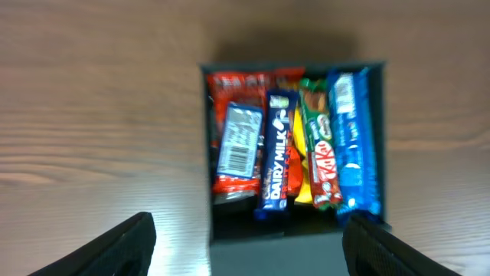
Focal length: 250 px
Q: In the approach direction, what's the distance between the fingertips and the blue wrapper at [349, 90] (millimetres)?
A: 192 millimetres.
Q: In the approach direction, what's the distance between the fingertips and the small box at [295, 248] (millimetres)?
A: 115 millimetres.
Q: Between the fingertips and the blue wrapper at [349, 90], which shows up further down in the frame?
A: The fingertips.
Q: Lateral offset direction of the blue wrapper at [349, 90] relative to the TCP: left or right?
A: Right.
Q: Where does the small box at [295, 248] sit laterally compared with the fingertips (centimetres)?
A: 5.2 centimetres right.
